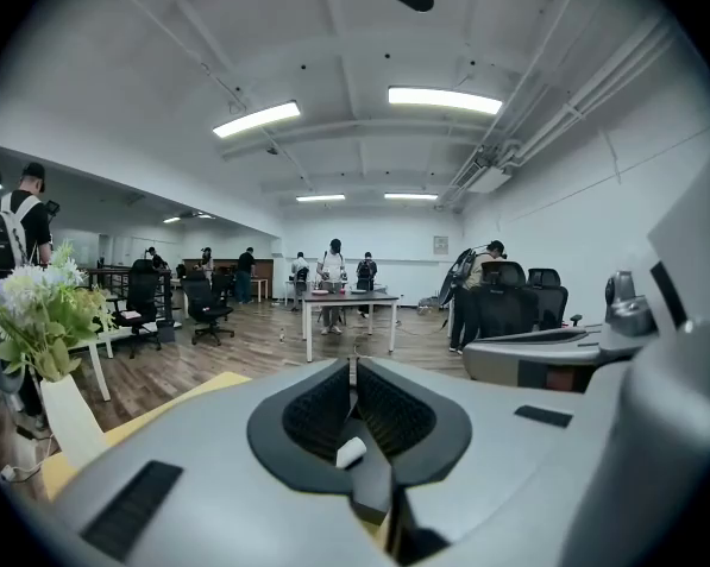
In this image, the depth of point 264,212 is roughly 4.575 m.
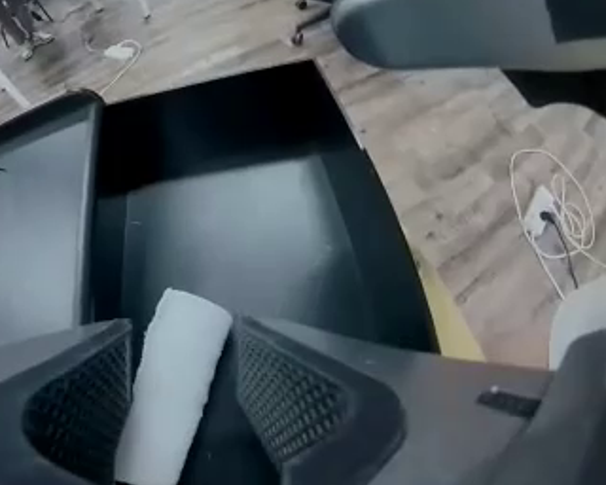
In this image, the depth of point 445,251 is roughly 1.034 m.
